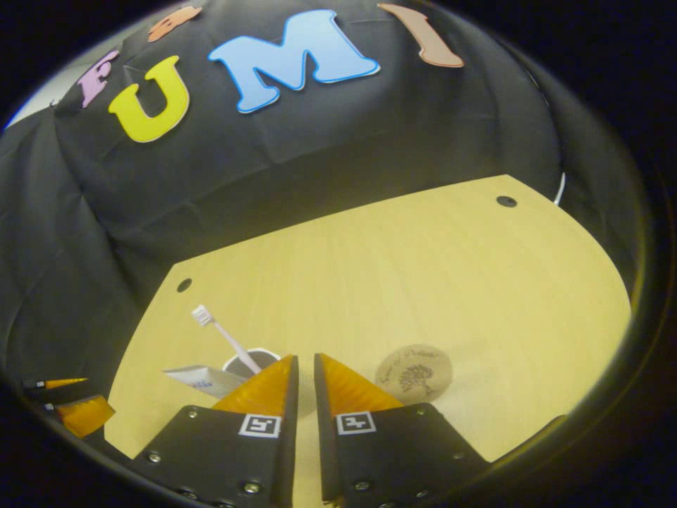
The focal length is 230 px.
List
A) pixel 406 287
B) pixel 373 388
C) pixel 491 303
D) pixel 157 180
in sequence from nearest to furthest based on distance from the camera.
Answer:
pixel 373 388, pixel 491 303, pixel 406 287, pixel 157 180

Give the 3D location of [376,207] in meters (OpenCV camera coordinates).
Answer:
(0.109, -0.149, 0.621)

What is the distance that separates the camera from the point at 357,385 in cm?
9.9

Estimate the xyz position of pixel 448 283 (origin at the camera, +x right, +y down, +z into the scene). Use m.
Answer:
(0.182, 0.054, 0.338)

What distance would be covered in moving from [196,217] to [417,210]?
2.108 feet

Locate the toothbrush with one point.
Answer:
(220, 333)

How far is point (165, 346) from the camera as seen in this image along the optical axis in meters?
0.398

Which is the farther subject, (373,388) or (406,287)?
(406,287)

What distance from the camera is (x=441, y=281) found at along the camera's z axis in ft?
1.133

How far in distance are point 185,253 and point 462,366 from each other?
85.9cm

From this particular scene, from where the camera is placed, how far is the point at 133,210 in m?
0.533

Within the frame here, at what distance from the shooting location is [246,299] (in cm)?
44.9

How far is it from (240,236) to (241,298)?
0.277 meters

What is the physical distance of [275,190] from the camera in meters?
0.561

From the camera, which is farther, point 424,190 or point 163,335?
point 424,190

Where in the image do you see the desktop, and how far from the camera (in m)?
(430,275), 0.364 m

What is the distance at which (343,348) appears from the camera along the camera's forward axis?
0.294 metres

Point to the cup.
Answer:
(247, 355)

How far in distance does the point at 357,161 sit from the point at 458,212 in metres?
0.290

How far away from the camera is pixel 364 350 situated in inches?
11.13
